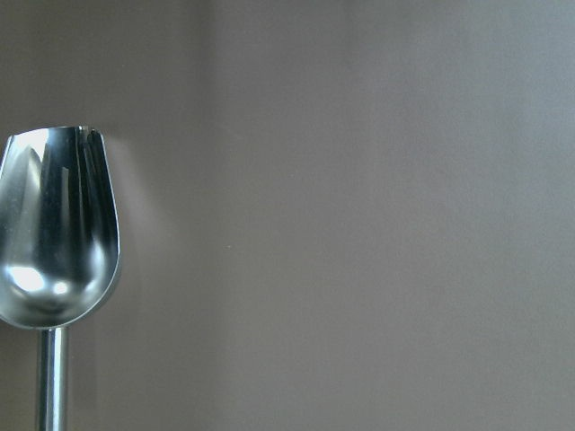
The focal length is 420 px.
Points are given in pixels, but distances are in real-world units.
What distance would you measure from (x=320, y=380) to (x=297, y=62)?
0.802 ft

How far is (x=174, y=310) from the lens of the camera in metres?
0.320

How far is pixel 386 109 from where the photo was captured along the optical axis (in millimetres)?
317

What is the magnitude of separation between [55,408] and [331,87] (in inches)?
11.86

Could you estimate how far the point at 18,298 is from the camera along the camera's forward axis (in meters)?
0.290

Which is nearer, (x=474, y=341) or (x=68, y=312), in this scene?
(x=68, y=312)

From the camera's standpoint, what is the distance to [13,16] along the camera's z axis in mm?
319

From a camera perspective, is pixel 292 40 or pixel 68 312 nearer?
pixel 68 312

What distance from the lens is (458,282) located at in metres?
0.318

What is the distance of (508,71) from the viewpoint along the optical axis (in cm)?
31.6

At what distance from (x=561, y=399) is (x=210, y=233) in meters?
0.299

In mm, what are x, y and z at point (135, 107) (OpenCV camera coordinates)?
(-118, -82, 319)

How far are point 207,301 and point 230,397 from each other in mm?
76

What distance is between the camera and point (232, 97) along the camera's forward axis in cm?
31.8

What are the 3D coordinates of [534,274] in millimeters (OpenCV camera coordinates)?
(188, 46, 317)

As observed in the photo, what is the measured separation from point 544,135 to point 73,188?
355 millimetres

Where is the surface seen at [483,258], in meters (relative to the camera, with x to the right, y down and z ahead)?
(0.149, 0.034, 0.317)

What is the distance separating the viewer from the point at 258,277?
319 mm

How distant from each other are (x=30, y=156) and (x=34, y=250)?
69mm

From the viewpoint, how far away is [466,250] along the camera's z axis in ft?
1.041
